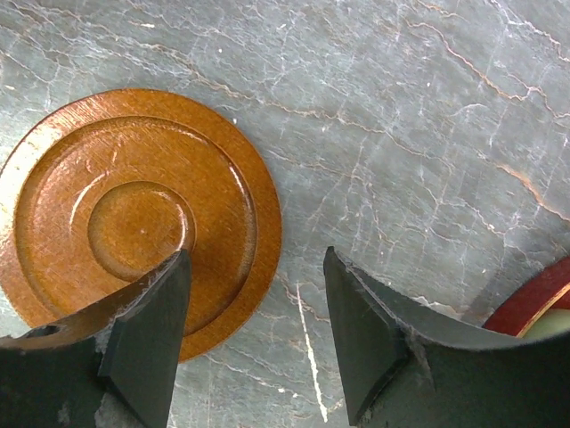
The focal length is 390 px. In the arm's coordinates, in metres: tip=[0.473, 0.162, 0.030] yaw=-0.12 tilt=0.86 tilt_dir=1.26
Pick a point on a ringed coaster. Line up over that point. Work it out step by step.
Ringed coaster: at (134, 182)
Spot straight below the gripper: (249, 252)
Gap right in the picture: about -0.048 m
Gap up in the picture: about 0.029 m
Picture right, in the arm's axes = (cos(yaw), sin(yaw)) = (cos(-0.12), sin(-0.12)) = (0.993, -0.120)
Picture up, in the arm's axes = (-sin(yaw), cos(yaw)) = (0.120, 0.993)
Move = gap right * picture right + gap up * picture up = -0.048 * (0.993, -0.120) + 0.029 * (0.120, 0.993) = (-0.044, 0.035) m
New position = tip + move = (0.473, 0.162) + (-0.044, 0.035) = (0.429, 0.197) m
Distance to move = sqrt((-0.044)^2 + 0.035^2) = 0.056 m
Lined up to begin with (within 0.02 m)? 0.056 >= 0.02, so no
